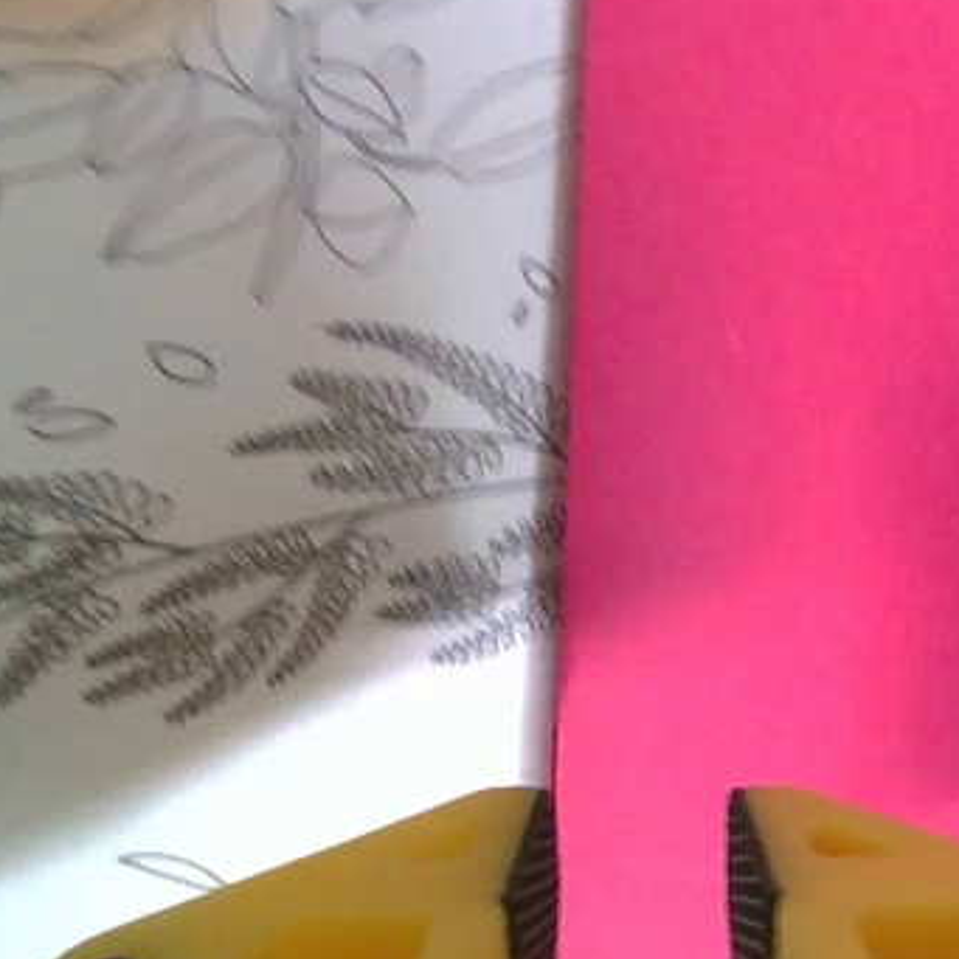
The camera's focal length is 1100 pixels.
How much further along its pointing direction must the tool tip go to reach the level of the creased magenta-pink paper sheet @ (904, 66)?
6.1 centimetres

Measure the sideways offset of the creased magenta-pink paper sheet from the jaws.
right: 3.0 centimetres

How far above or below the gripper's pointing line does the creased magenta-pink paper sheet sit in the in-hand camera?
up: 5.5 centimetres

